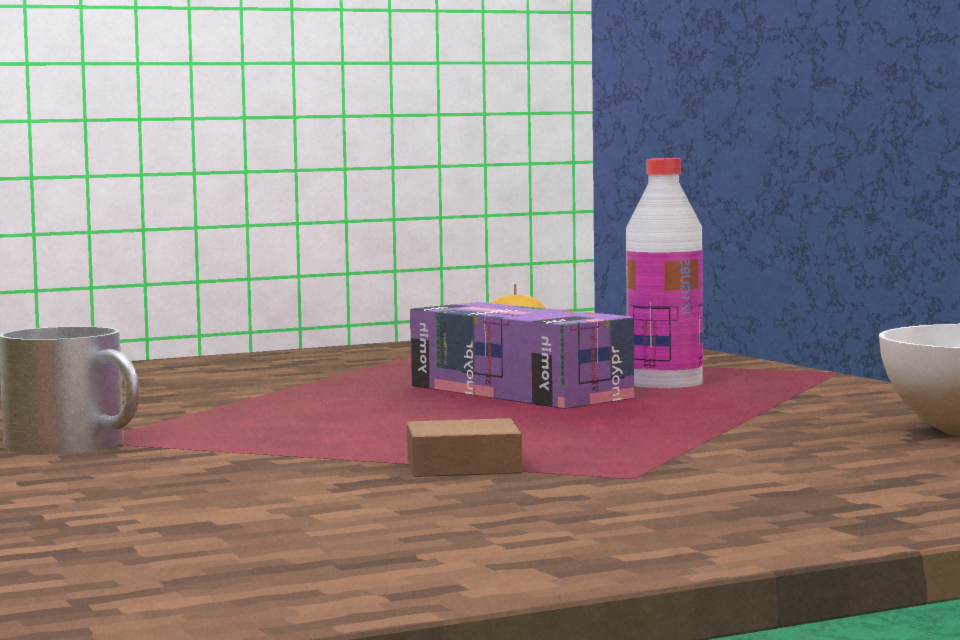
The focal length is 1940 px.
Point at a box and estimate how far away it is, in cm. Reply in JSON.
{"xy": [464, 447], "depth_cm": 127.7}
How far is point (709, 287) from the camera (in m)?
6.050
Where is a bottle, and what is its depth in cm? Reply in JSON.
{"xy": [665, 282], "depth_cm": 166.4}
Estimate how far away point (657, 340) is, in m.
1.670
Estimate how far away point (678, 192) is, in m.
1.676
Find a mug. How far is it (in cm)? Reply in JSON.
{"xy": [65, 389], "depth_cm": 138.6}
